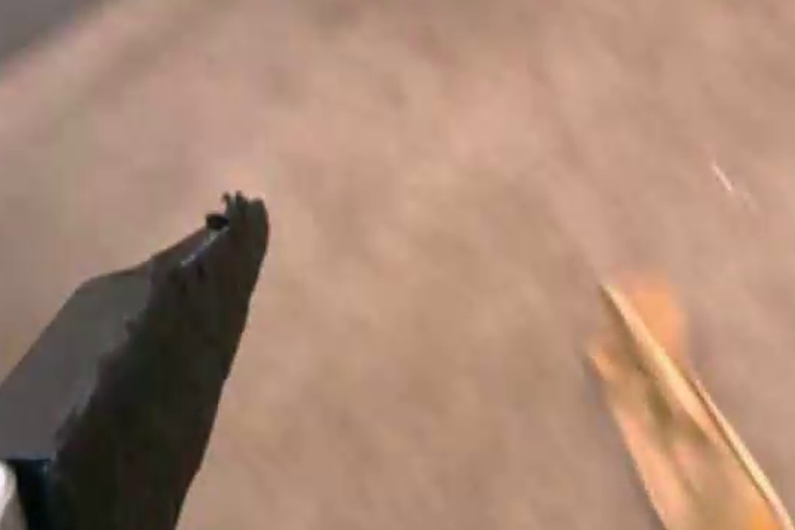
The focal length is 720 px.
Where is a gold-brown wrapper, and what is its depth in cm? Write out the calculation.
Location: (696, 463)
Edge pixels: (637, 476), (735, 427)
Span in pixels = √((735 − 637)² + (476 − 427)²) = 110 px
Physical span ≈ 6.7 cm
Depth = focal length × physical span / span in pixels = 720 × 6.7 / 110 = 43.9 cm
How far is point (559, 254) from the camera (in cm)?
58.4
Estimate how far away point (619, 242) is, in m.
0.594
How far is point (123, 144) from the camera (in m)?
0.644
